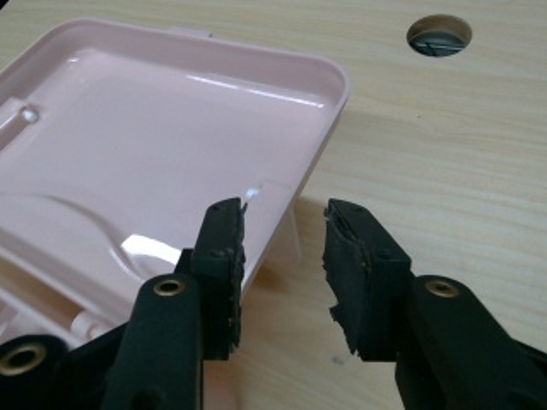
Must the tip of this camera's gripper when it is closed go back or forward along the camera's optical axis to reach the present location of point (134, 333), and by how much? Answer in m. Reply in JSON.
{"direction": "back", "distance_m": 0.056}

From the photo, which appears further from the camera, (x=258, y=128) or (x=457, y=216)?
(x=457, y=216)

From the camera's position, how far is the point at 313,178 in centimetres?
27.9

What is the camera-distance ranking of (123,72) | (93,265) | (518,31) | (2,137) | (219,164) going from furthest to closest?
(518,31), (123,72), (2,137), (219,164), (93,265)

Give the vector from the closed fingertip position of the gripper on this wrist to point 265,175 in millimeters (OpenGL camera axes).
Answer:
(-6, 22, -76)

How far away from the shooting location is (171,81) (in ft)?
0.77

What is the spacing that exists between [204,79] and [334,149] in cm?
11.2

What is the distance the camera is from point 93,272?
165mm

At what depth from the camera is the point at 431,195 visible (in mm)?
256

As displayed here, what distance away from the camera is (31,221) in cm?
18.3

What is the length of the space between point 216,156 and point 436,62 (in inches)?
8.35

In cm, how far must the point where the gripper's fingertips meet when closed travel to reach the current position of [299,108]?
11.3

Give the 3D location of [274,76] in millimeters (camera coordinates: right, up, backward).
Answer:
(0, 73, -210)

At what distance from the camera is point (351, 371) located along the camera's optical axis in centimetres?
21.8

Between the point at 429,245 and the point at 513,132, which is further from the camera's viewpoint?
the point at 513,132

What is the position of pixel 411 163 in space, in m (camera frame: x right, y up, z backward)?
(0.097, 0.030, -0.269)

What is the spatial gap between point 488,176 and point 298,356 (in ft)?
0.56

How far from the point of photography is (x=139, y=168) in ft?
0.66

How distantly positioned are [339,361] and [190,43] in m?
0.21

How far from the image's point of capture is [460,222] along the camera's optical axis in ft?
0.80

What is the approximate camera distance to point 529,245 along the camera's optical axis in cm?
23.1

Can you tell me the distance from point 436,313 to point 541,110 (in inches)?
10.77

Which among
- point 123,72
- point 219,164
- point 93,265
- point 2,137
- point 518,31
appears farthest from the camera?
point 518,31

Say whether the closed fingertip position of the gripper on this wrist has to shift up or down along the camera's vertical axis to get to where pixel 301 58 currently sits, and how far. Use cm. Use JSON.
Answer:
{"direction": "up", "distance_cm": 8.3}

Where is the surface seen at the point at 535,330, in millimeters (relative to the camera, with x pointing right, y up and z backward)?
(144, -69, -211)
